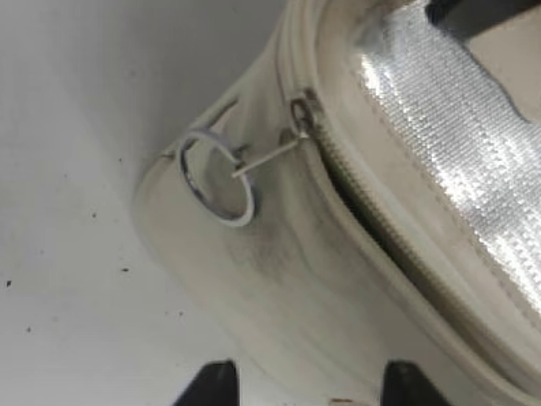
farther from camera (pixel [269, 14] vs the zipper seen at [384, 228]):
pixel [269, 14]
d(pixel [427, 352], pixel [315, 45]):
8.3 cm
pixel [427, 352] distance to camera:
17.3 cm
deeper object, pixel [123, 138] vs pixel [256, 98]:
pixel [123, 138]
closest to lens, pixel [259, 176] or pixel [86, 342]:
pixel [259, 176]
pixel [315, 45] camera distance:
16.1 cm
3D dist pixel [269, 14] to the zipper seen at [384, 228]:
20.0 cm
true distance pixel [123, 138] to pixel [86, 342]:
8.6 cm
